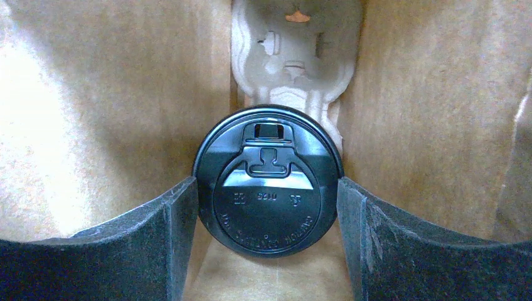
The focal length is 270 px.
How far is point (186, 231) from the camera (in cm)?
11.7
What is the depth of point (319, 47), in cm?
24.5
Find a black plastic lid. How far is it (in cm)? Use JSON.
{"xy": [268, 172], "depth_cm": 14.2}
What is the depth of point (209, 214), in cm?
14.6
